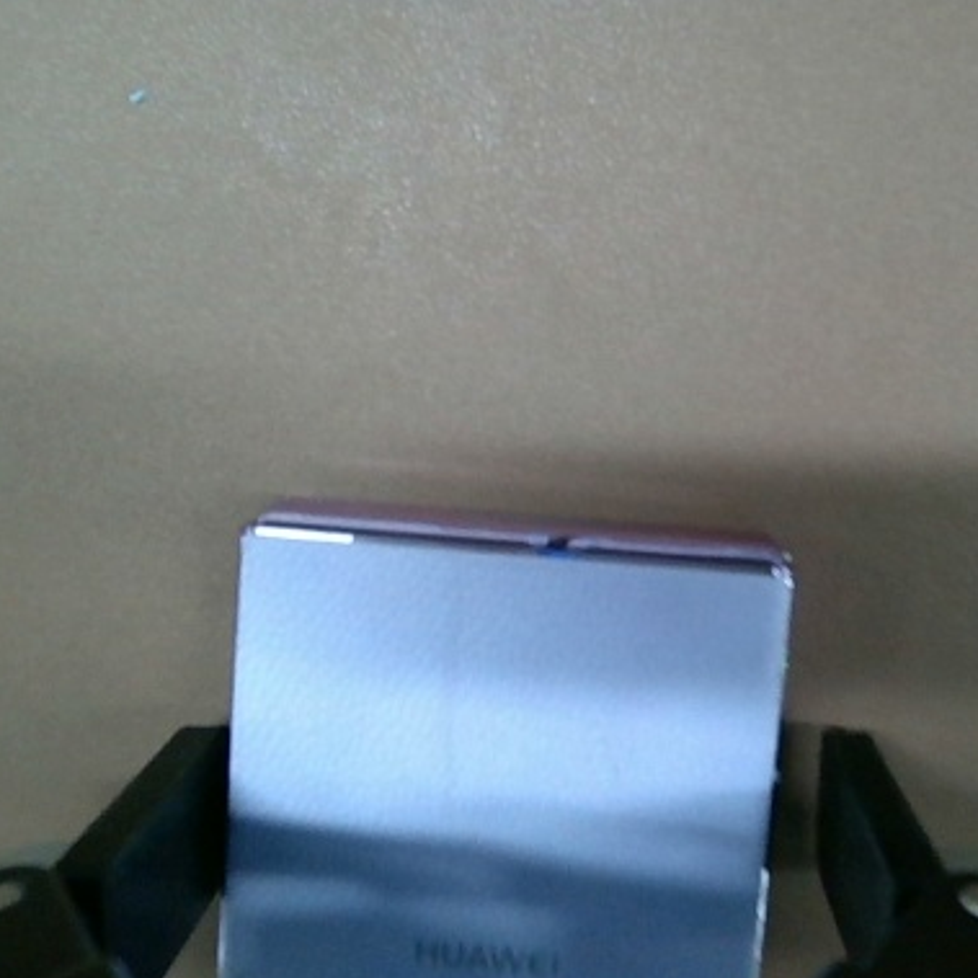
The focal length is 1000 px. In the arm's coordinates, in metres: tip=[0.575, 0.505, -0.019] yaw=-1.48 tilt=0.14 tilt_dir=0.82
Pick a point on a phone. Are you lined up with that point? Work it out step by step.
Phone: at (507, 754)
Where the gripper would land: (536, 757)
Gap right in the picture ≈ 0.001 m
Gap up in the picture ≈ 0.013 m
Picture right, in the arm's axes = (cos(yaw), sin(yaw)) = (cos(-1.48), sin(-1.48)) = (0.091, -0.996)
Picture up, in the arm's axes = (-sin(yaw), cos(yaw)) = (0.996, 0.091)
Move = gap right * picture right + gap up * picture up = 0.001 * (0.091, -0.996) + 0.013 * (0.996, 0.091) = (0.013, 0.000) m
New position = tip + move = (0.575, 0.505) + (0.013, 0.000) = (0.588, 0.505) m
Length of the move = sqrt(0.013^2 + 0.000^2) = 0.013 m
Lined up (within 0.02 m)? 0.013 < 0.02, so yes
